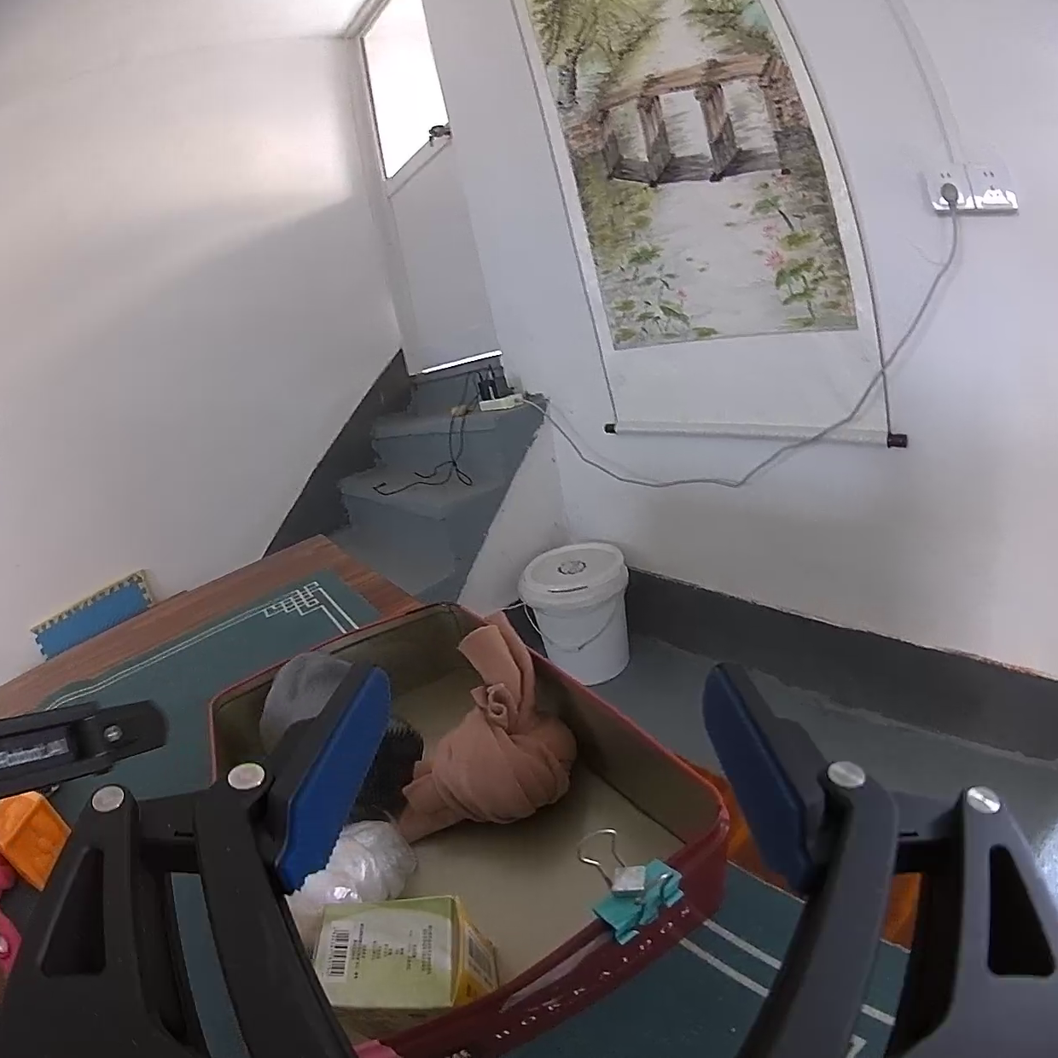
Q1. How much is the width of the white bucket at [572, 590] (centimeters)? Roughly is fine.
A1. 25 cm

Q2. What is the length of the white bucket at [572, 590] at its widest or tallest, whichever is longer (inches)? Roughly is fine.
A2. 16 in

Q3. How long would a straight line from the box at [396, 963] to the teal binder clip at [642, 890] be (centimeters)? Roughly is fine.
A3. 8 cm

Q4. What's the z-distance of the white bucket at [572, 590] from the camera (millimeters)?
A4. 1399 mm

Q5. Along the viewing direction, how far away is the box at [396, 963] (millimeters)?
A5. 116 mm

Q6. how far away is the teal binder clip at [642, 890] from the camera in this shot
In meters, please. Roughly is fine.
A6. 0.12 m

